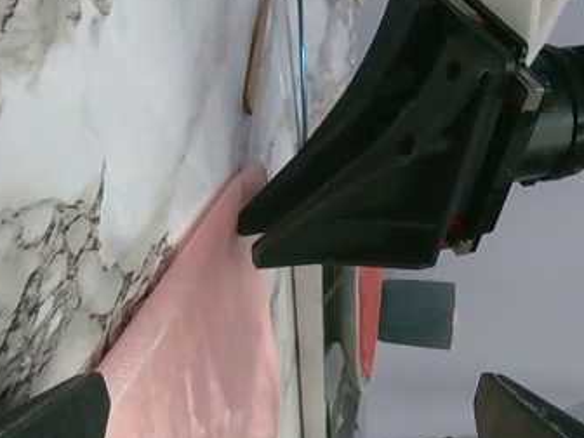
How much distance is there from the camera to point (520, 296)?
89.2cm

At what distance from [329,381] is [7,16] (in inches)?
17.63

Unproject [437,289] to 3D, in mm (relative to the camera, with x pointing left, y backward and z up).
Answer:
(-171, -794, -83)

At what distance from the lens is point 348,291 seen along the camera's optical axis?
513mm

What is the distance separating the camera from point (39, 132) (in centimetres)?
15.4

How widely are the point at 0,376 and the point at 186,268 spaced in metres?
0.108

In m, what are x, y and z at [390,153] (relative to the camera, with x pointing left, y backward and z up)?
(-0.038, -0.268, 0.025)

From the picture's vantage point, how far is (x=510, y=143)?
267 mm

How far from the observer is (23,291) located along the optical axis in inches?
5.78

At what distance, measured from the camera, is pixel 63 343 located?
0.163 m

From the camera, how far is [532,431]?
10.4 cm

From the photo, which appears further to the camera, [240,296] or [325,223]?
[240,296]

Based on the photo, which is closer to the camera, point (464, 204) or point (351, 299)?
point (464, 204)

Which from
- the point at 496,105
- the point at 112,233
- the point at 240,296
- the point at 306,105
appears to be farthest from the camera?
the point at 306,105

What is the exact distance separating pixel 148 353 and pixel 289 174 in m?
0.116

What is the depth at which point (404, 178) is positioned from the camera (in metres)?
0.278

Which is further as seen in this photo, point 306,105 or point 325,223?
point 306,105

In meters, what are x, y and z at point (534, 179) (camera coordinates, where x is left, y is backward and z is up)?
(-0.111, -0.311, 0.018)

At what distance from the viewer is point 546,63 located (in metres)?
0.295

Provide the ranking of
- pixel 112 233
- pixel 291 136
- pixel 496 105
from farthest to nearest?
pixel 291 136 → pixel 496 105 → pixel 112 233

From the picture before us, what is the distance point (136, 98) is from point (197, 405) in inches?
4.72

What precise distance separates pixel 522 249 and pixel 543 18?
65.0 centimetres

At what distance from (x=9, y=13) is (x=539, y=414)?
128 millimetres
